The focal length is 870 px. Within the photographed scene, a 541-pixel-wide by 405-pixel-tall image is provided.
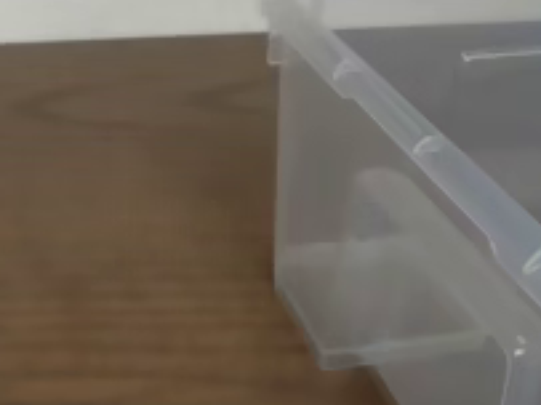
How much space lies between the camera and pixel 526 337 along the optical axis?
228 mm

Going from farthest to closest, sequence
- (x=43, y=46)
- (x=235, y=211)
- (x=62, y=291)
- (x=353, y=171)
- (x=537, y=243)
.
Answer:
(x=43, y=46), (x=235, y=211), (x=62, y=291), (x=353, y=171), (x=537, y=243)

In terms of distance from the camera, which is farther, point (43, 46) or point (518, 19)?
point (43, 46)

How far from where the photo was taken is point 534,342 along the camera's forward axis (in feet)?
0.740

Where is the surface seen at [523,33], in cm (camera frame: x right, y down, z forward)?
(10.5, -7.3, 39.6)

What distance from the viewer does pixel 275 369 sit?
359mm

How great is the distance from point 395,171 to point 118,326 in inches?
5.83

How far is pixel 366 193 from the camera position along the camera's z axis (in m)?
0.307

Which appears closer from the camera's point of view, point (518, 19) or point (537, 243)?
point (537, 243)

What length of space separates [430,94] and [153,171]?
15.6 cm

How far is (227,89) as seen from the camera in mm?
567

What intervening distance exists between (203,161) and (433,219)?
23.7cm

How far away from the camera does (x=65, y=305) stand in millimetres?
371

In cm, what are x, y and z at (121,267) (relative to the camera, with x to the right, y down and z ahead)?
(-7.0, 3.0, 39.8)

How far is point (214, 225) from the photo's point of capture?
0.439 m

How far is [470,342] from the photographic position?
0.892 feet

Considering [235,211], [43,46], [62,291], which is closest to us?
[62,291]

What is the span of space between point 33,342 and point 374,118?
172mm

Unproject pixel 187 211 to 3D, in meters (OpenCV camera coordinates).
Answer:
(-0.044, 0.005, 0.444)

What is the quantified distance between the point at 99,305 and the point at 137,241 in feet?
0.165

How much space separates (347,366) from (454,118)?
121 mm

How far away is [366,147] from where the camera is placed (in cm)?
29.2
